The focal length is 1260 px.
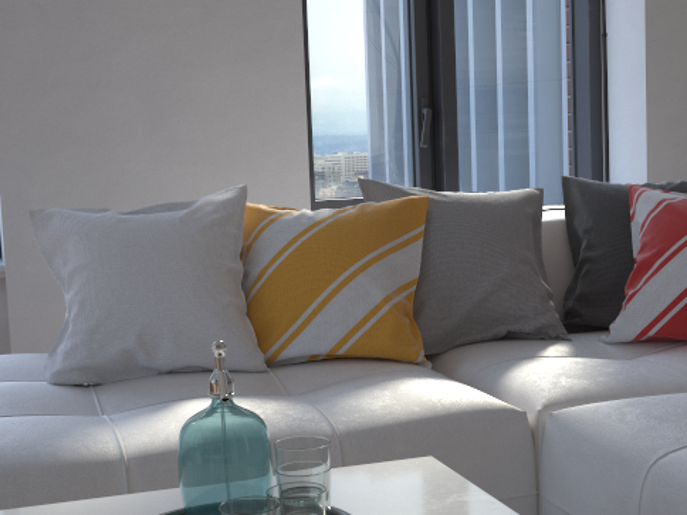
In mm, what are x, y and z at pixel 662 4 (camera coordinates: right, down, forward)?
(1178, -934, 4609)

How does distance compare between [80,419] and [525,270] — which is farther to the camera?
[525,270]

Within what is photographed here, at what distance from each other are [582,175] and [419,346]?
2211mm

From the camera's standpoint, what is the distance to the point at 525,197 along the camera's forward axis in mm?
3442

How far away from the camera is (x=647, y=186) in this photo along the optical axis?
136 inches

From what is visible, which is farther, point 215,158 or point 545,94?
point 545,94

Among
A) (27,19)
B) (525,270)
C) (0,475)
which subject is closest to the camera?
(0,475)

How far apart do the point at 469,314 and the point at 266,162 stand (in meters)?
1.27

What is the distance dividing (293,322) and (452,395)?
56 cm

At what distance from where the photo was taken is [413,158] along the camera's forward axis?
488cm

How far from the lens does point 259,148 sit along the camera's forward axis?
13.9 ft

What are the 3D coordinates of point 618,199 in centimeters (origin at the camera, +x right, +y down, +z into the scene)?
(76, -16, 345)

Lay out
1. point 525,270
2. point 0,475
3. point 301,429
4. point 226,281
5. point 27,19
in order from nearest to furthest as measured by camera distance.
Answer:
point 0,475, point 301,429, point 226,281, point 525,270, point 27,19

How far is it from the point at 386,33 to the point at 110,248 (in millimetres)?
2094

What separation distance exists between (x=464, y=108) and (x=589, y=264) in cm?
163

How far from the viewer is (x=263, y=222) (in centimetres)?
320

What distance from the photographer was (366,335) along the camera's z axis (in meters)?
3.01

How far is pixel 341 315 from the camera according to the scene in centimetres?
303

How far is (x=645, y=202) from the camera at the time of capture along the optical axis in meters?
3.31

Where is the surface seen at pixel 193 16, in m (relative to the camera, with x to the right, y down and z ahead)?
(-0.48, -0.78, 4.13)

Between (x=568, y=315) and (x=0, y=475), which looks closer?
(x=0, y=475)

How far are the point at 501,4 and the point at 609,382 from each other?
8.38 feet

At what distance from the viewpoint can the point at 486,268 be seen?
322cm
